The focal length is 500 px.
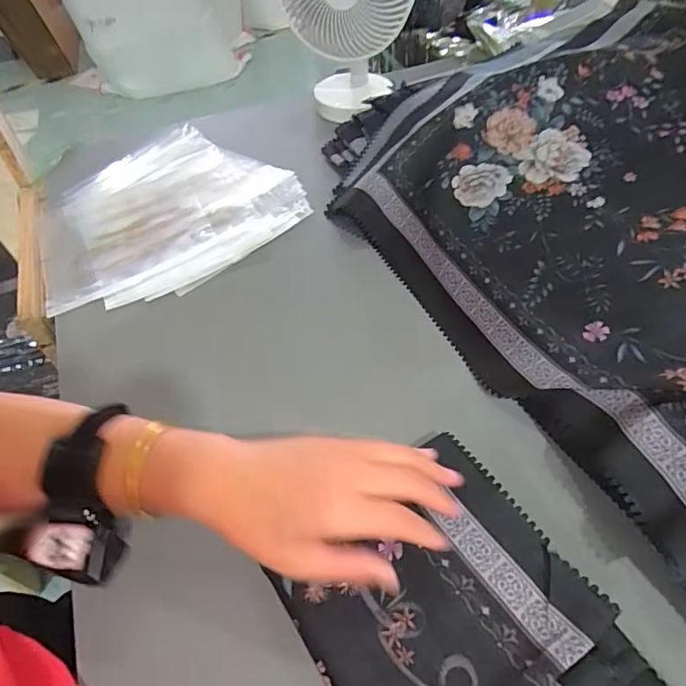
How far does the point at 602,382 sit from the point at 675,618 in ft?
0.533

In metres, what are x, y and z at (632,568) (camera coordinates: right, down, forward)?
(0.205, 0.159, 0.354)

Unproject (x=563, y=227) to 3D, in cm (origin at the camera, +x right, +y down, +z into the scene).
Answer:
(20.6, -10.7, 46.8)

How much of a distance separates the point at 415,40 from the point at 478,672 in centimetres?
111.9

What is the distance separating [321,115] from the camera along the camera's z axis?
75.6cm

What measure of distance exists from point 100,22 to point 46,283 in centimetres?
198.2

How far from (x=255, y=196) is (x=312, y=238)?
10.0 cm

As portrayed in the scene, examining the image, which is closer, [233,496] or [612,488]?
[233,496]

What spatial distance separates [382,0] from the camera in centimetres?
65.5

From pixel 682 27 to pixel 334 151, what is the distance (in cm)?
45.6

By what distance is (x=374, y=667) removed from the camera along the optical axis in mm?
313

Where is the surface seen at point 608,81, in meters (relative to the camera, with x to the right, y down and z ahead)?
(0.305, -0.301, 0.578)

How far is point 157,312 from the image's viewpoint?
0.536 metres

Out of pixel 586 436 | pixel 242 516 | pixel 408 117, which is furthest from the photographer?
pixel 408 117

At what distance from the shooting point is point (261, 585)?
1.181ft

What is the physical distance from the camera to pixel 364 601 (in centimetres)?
33.8

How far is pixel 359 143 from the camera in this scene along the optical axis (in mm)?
658

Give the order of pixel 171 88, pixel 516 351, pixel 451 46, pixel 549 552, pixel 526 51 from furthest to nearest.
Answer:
1. pixel 171 88
2. pixel 451 46
3. pixel 526 51
4. pixel 516 351
5. pixel 549 552

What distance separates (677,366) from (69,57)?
8.662 feet

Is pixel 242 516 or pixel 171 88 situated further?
pixel 171 88

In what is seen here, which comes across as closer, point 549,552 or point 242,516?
point 242,516

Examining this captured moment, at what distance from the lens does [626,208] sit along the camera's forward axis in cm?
46.7

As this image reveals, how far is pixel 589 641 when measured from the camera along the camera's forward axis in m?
0.312
